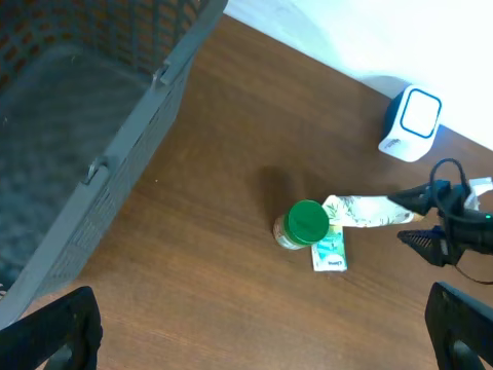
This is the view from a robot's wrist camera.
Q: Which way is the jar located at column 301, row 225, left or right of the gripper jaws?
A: Right
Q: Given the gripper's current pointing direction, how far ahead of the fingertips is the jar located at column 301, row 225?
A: 35.3cm
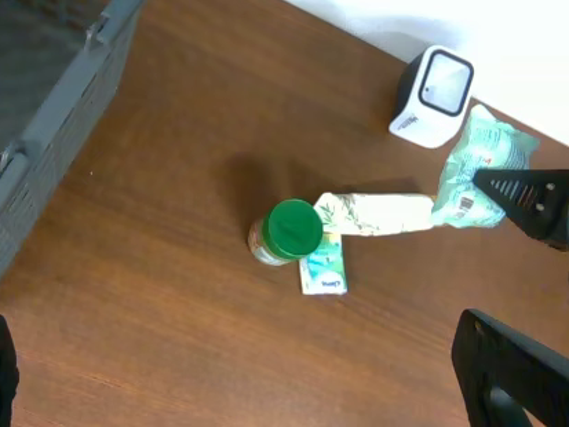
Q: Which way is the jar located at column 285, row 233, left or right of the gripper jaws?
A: Right
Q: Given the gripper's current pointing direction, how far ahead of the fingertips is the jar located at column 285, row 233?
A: 35.3cm
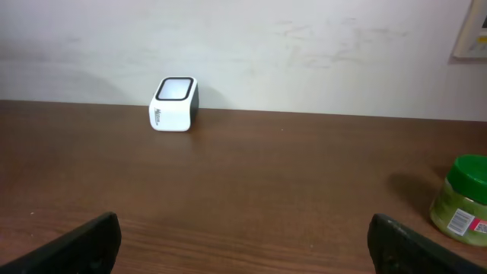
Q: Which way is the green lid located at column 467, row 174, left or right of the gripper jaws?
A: Right
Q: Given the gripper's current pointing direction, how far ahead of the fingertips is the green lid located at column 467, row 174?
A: 14.8cm
